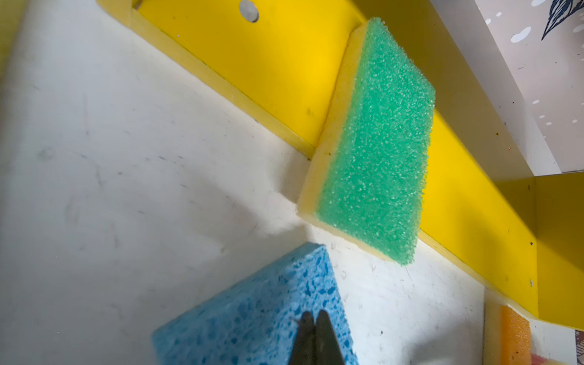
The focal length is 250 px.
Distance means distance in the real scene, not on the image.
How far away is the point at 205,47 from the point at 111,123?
0.147ft

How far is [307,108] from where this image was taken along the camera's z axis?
0.13m

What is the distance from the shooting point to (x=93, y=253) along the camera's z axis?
0.296 ft

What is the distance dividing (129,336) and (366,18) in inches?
7.94

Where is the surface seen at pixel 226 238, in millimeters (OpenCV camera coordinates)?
(-28, 23, 114)

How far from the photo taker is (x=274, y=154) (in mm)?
132

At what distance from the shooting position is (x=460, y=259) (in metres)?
0.21

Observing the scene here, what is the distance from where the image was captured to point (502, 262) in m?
0.26

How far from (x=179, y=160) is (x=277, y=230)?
5.3 centimetres

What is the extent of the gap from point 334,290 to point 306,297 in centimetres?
1.7

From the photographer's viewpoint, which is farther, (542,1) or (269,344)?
(542,1)

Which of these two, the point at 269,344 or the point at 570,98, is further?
the point at 570,98

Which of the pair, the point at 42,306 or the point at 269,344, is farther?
the point at 269,344

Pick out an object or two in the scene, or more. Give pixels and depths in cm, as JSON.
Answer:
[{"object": "white table", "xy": [112, 192], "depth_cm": 9.4}, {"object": "yellow wooden shelf", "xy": [266, 50], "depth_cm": 12.1}, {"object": "flat light blue foam sponge", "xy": [243, 346], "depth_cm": 9.8}]

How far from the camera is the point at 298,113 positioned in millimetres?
128

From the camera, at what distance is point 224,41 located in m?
0.11

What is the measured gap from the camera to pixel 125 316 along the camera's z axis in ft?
0.30

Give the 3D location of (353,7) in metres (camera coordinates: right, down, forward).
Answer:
(0.041, -0.107, 0.159)
